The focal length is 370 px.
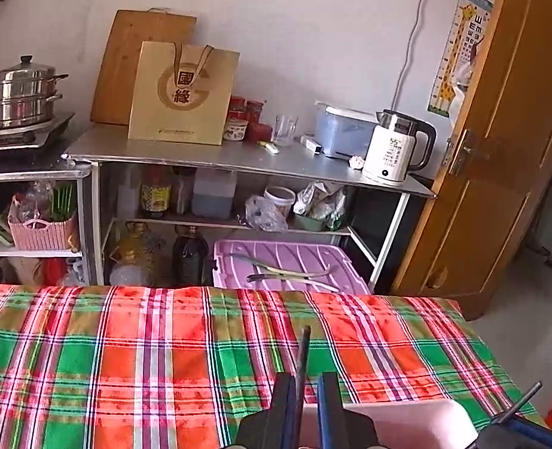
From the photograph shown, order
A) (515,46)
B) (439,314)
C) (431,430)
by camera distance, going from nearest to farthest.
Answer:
(431,430) → (439,314) → (515,46)

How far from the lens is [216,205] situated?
4.616 feet

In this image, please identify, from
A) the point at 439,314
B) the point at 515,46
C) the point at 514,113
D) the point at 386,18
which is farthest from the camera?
the point at 386,18

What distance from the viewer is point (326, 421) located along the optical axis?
0.275ft

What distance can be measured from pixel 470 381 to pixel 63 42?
1578 millimetres

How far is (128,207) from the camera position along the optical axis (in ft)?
4.217

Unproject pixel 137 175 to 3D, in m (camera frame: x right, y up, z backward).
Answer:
(-0.496, 0.187, -1.252)

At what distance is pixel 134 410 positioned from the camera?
31.6cm

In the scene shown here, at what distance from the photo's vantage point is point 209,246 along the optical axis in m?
1.505

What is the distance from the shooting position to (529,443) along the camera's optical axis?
0.114 m

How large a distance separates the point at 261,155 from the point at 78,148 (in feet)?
1.896

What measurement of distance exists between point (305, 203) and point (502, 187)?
85.2 centimetres

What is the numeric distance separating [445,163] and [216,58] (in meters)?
0.857

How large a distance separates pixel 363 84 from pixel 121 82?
37.81 inches

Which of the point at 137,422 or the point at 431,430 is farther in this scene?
the point at 137,422

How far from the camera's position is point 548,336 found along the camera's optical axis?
1868mm

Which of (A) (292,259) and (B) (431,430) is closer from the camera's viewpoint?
(B) (431,430)

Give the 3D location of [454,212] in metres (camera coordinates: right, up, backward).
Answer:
(0.701, 0.066, -1.337)

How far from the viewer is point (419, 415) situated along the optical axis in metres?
0.231

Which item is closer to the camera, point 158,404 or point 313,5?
point 158,404

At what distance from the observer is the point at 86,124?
1259 mm

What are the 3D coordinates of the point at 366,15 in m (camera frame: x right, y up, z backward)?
(0.345, 0.885, -1.318)

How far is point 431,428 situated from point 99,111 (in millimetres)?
1383
